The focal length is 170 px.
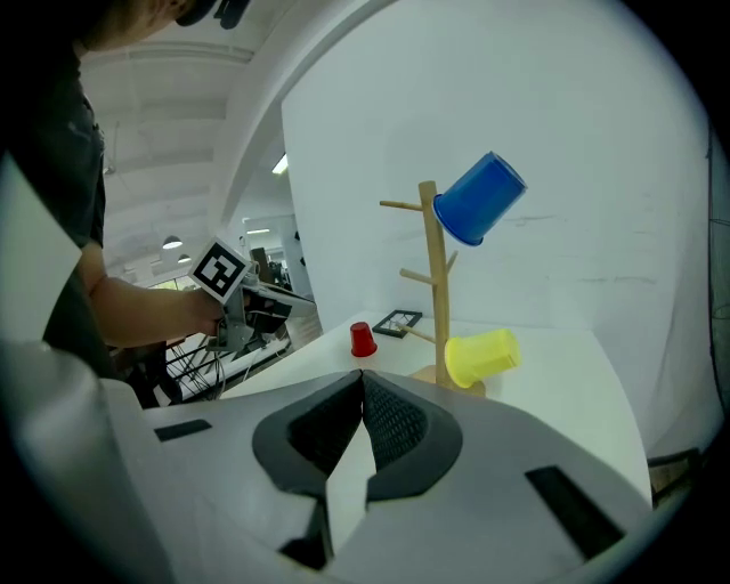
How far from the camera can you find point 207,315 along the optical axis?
19.5cm

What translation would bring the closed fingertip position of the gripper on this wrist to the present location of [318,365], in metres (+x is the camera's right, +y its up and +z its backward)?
(-0.118, -0.152, -0.326)

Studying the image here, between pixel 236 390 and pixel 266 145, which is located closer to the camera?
pixel 236 390

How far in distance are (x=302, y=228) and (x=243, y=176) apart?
1.57m

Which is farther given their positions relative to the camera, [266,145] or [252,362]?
[252,362]

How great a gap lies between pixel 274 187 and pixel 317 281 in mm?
4069

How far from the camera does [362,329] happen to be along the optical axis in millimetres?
435

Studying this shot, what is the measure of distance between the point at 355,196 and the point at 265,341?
222.8 centimetres

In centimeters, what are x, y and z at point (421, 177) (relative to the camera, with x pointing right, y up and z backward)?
(16.8, 33.5, -44.8)

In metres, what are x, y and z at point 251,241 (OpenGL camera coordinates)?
(-2.965, 1.259, -3.937)

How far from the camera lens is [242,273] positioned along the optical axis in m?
0.19

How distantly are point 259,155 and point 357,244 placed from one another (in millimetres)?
1646

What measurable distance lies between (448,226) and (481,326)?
42.0 centimetres

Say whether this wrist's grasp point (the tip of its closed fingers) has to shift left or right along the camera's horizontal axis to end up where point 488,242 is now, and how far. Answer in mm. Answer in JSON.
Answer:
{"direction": "right", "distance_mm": 334}

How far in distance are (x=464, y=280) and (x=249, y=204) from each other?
4.84 meters

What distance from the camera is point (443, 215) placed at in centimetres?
15.6

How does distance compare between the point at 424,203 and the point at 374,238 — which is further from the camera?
the point at 374,238

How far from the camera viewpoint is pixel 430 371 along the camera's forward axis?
326 millimetres

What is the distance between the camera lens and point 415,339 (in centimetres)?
46.9

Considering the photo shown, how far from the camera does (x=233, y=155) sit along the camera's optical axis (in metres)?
1.36

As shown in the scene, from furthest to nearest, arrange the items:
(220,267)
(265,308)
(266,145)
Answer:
(266,145)
(265,308)
(220,267)

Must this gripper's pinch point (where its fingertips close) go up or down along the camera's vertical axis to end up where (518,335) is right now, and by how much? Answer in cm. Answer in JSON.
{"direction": "down", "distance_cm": 6.8}

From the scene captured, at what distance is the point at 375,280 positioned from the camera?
2.243 feet

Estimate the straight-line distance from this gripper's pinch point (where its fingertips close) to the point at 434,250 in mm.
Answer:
165

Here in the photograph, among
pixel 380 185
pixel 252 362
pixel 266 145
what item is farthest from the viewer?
pixel 252 362

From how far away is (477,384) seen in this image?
0.26 meters

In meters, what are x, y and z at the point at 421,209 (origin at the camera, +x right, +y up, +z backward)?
(0.071, 0.101, -0.199)
